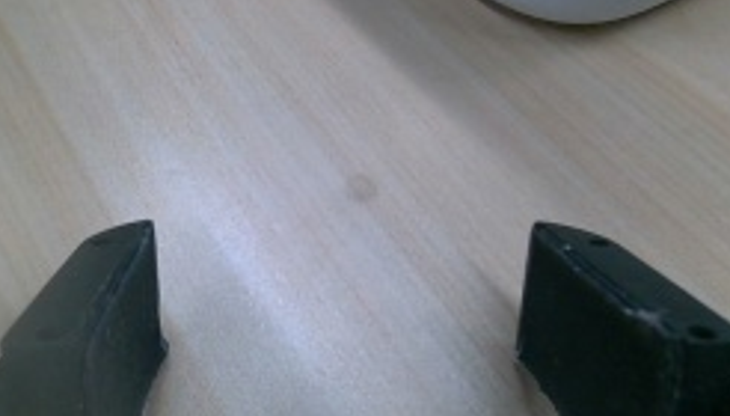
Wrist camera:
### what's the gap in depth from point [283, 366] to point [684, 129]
It's 0.04 meters deeper.

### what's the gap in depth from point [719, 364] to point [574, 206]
It's 0.06 meters deeper.

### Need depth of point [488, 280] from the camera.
Somewhere near 0.12 meters.

